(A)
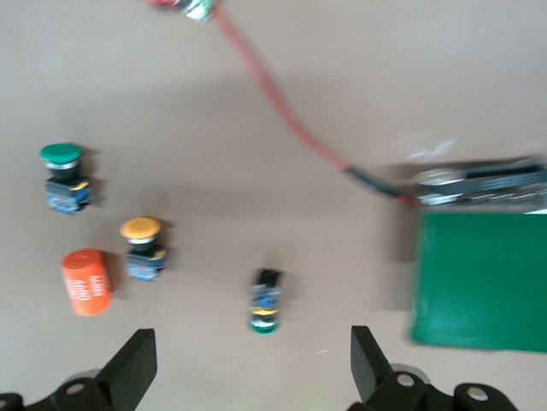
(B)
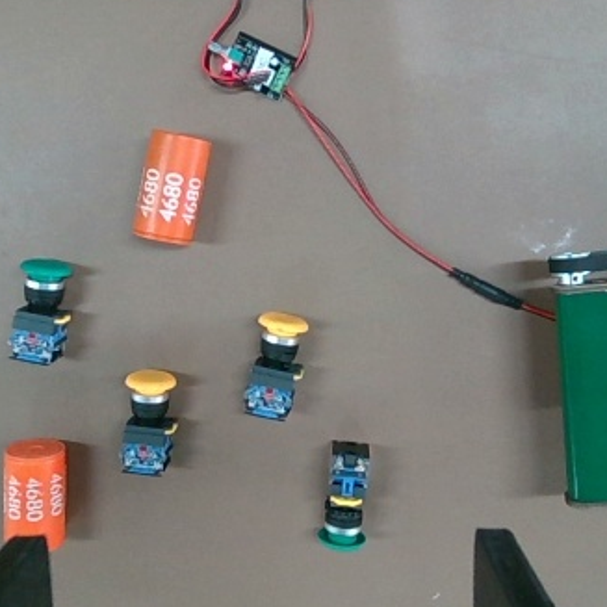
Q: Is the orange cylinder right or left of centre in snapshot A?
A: Left
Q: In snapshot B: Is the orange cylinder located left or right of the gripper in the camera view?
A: Left
